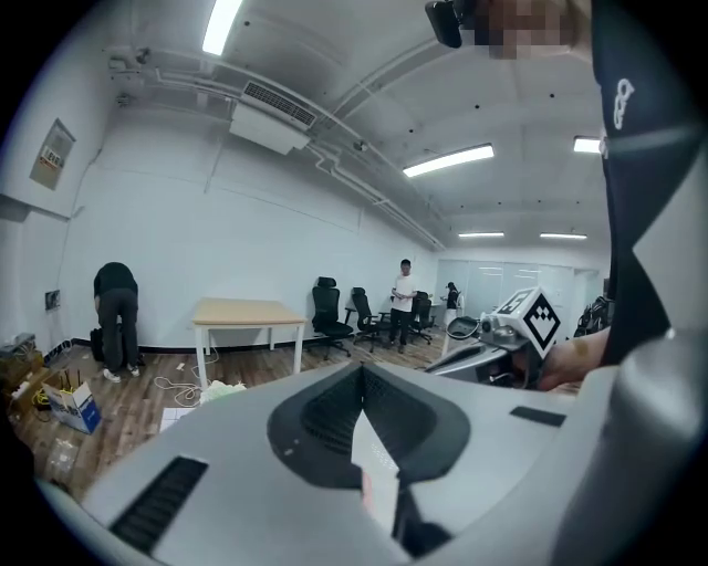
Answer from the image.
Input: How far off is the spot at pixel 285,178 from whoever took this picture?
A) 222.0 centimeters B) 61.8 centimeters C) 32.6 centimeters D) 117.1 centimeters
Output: A
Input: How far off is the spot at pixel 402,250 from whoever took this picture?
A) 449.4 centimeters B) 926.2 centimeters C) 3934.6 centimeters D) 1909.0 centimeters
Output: A
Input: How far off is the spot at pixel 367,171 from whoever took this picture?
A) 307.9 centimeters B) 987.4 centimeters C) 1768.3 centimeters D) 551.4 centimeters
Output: A
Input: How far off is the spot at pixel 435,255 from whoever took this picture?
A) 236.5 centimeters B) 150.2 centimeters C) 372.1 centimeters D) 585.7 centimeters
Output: D
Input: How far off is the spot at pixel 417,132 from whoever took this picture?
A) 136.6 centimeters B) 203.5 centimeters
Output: B
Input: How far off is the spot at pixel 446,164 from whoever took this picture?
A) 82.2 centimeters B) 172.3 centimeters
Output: B
